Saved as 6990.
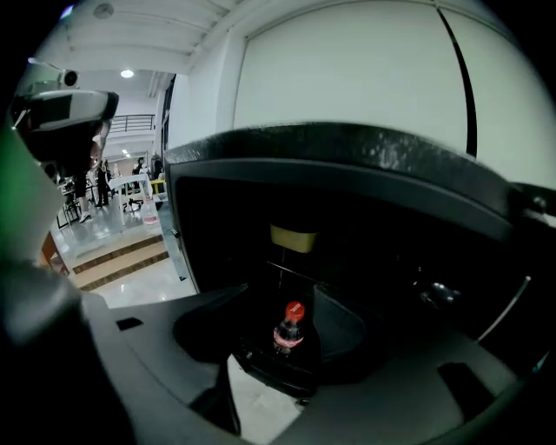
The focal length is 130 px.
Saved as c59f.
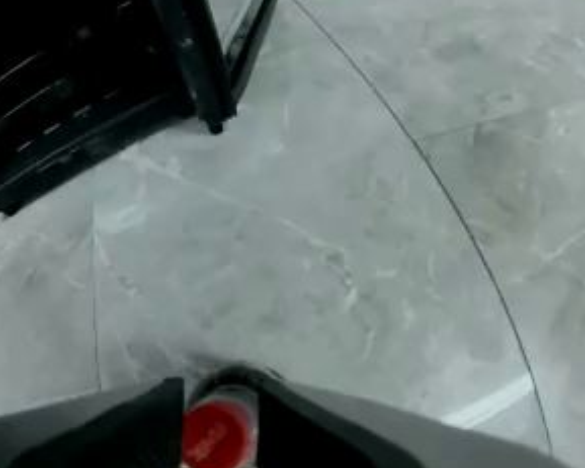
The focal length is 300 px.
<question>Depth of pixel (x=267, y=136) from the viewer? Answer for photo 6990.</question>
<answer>Its depth is about 0.066 m.</answer>
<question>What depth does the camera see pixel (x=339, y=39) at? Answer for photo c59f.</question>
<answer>0.454 m, roughly.</answer>
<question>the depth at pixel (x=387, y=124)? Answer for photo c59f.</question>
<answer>0.374 m from the camera.</answer>
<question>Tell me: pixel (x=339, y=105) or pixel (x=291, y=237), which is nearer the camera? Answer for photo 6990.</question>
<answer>It looks like pixel (x=291, y=237) is nearer.</answer>
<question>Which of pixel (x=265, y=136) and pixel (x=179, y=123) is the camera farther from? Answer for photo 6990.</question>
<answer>Pixel (x=179, y=123) is further away.</answer>
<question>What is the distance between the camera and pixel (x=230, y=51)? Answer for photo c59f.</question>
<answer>Estimated at 0.359 m.</answer>
